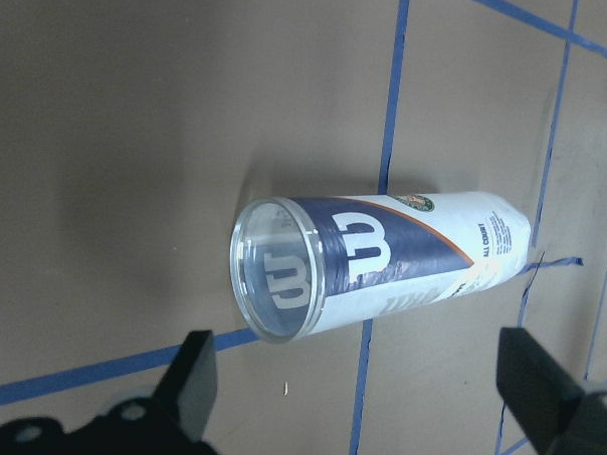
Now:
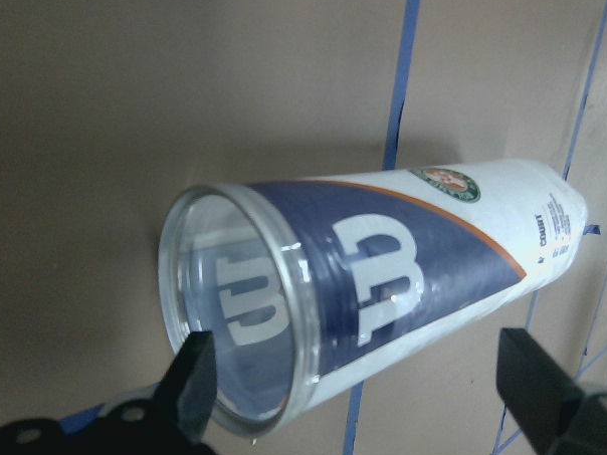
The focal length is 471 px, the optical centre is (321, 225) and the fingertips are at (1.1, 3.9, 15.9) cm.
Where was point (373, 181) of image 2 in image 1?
[362, 198]
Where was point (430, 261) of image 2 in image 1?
[395, 242]
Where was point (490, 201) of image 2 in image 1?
[442, 212]
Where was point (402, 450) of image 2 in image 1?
[404, 432]
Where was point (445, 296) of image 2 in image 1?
[407, 266]
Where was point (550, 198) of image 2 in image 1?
[492, 214]
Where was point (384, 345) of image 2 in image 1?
[367, 288]
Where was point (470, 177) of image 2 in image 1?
[429, 198]
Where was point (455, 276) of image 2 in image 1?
[412, 252]
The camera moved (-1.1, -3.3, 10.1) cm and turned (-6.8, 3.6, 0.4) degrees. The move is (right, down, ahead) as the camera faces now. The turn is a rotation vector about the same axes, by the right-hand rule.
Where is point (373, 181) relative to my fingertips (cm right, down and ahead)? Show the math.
Match in image 1: (362, 198)
Lens distortion: small
Corrected for the turn = (362, 198) rotated by (6.8, -3.6, -0.4) degrees = (332, 141)
Parallax in x = 332 − 373 = -41 px
Pixels from centre = 332 − 321 = 11 px
Depth = (focal length × move right − pixels from centre × move ahead) ÷ parallax = (471 × (-1.1) − 11 × 10.1) ÷ (-41) = (-518.1 − 111.1) ÷ (-41) = -629.2 ÷ (-41) = 15.3 cm
Right of the camera = (x − centre x) × depth ÷ focal length = (373 − 321) × 15.3 ÷ 471 = 1.7 cm
Down from the camera = (y − centre y) × depth ÷ focal length = (181 − 225) × 15.3 ÷ 471 = -1.4 cm
Offset = (right, down, depth) − fingertips = (1.7, -1.4, 15.3) − (1.1, 3.9, 15.9) = (0.6, -5.3, -0.6) cm
Between the fingers? no
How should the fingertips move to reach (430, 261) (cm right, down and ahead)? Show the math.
Match in image 1: (395, 242)
Lens distortion: small
Corrected for the turn = (395, 242) rotated by (6.8, -3.6, -0.4) degrees = (365, 186)
Parallax in y = 186 − 261 = -75 px
Pixels from centre = 186 − 225 = -39 px
Depth = (focal length × move down − pixels from centre × move ahead) ÷ parallax = (471 × (-3.3) − (-39) × 10.1) ÷ (-75) = (-1554.3 − (-393.9)) ÷ (-75) = -1160.4 ÷ (-75) = 15.5 cm
Right of the camera = (x − centre x) × depth ÷ focal length = (430 − 321) × 15.5 ÷ 471 = 3.6 cm
Down from the camera = (y − centre y) × depth ÷ focal length = (261 − 225) × 15.5 ÷ 471 = 1.2 cm
Offset = (right, down, depth) − fingertips = (3.6, 1.2, 15.5) − (1.1, 3.9, 15.9) = (2.5, -2.7, -0.4) cm
Between the fingers? no
